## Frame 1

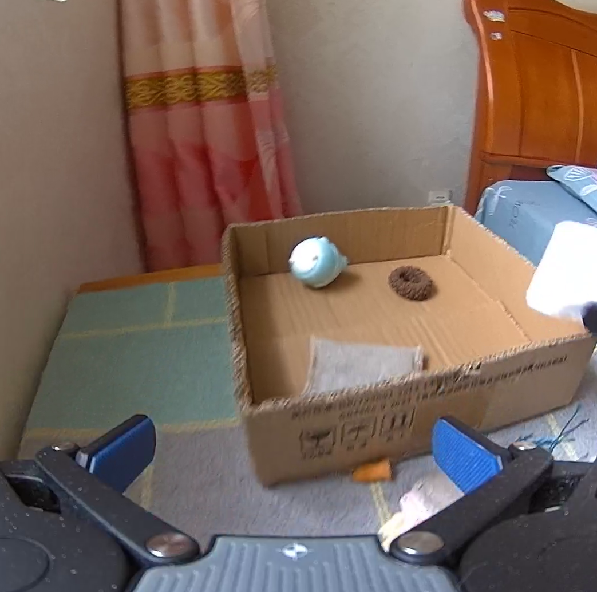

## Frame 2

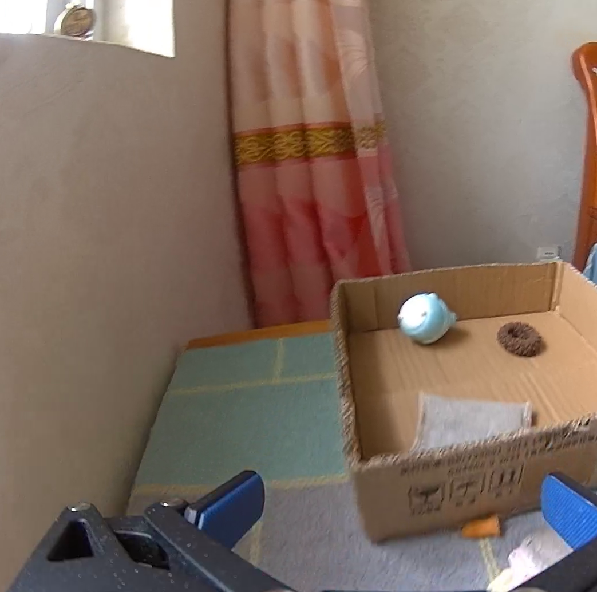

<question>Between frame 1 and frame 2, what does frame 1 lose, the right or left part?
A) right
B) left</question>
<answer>B)</answer>
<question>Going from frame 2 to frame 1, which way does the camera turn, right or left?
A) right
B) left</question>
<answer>A)</answer>
